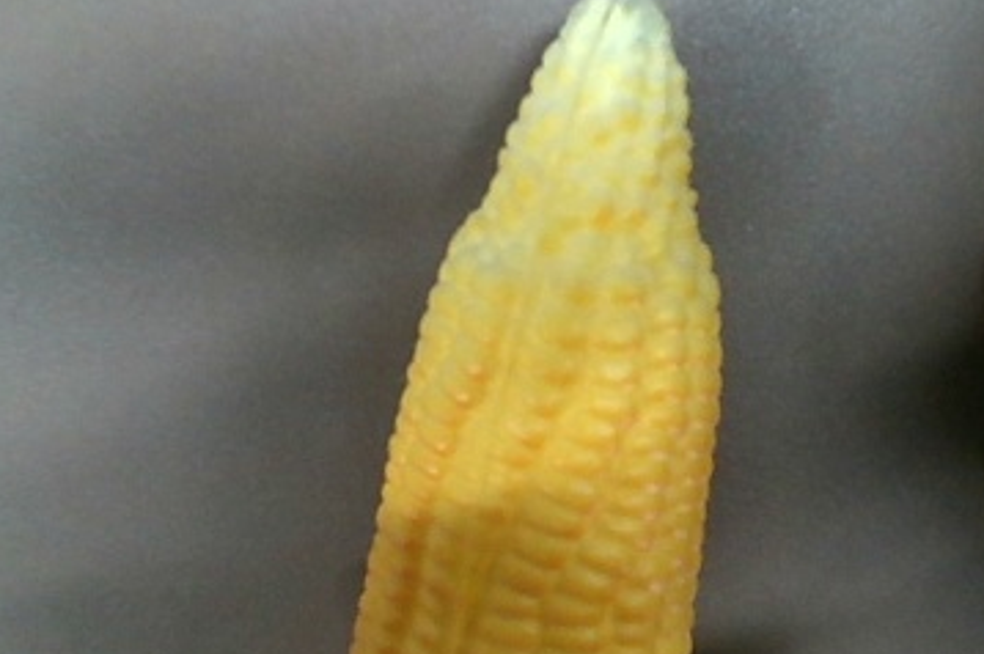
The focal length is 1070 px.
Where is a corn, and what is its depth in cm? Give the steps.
Location: (520, 633)
Endpoints: (384, 502), (699, 552)
Span in pixels = sqrt((699 - 384)**2 + (552 - 502)**2) = 319 px
True span ~ 4.1 cm
Depth = focal length * true span / span in pixels = 1070 * 4.1 / 319 = 13.8 cm
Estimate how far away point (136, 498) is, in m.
0.18
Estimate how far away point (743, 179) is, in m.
0.16
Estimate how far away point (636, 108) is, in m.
0.13
